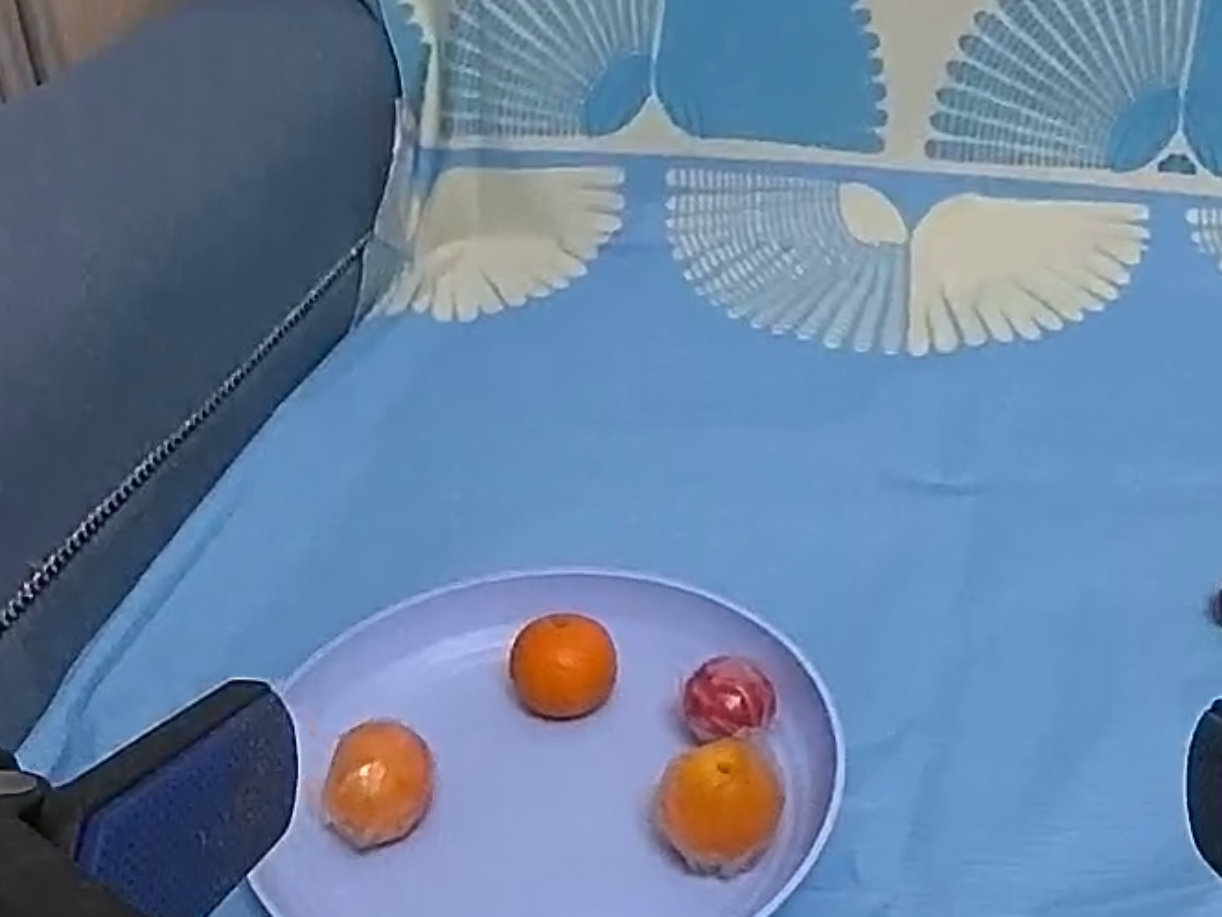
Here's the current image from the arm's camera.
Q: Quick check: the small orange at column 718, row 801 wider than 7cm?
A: no
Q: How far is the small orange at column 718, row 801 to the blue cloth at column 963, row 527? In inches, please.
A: approx 7.8in
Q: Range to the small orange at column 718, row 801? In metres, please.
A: Somewhere near 0.402m.
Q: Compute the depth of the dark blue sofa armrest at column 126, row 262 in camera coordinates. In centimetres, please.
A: It's roughly 56.5cm from the lens.
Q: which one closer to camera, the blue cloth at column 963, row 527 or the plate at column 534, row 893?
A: The closer one is the plate.
